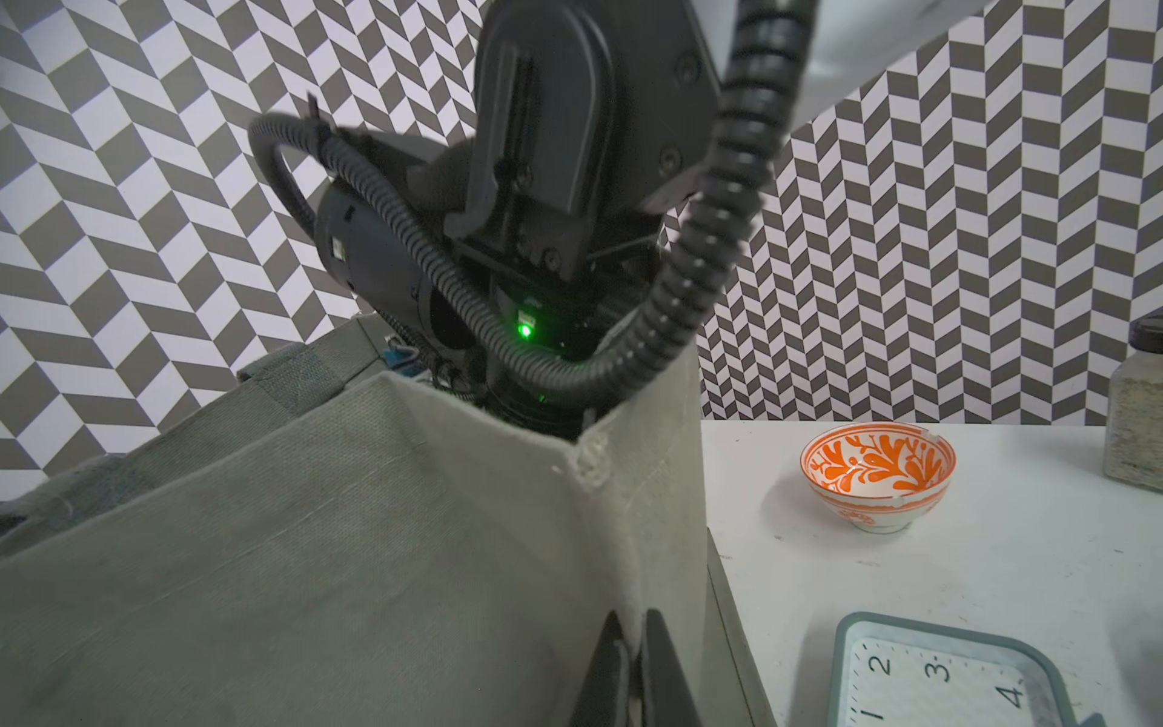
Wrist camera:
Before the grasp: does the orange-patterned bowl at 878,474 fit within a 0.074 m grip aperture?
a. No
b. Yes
a. No
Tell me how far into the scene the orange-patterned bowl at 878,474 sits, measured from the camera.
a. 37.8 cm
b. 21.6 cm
a. 37.8 cm
